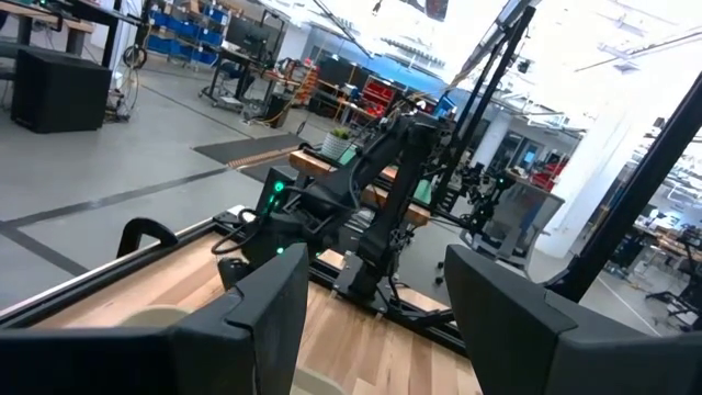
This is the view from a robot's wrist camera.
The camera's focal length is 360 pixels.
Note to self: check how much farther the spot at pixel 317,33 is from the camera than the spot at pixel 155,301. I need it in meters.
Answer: 5.02 m
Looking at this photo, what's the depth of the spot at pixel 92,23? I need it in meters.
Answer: 3.57 m
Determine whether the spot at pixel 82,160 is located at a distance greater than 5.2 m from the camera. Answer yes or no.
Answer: no
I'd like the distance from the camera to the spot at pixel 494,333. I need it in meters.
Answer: 0.08 m
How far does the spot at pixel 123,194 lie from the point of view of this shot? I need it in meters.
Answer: 2.46 m
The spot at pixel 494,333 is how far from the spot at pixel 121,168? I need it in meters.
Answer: 3.31 m
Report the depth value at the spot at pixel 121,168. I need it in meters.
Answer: 2.79 m
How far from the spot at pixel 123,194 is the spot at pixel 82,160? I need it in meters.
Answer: 0.55 m
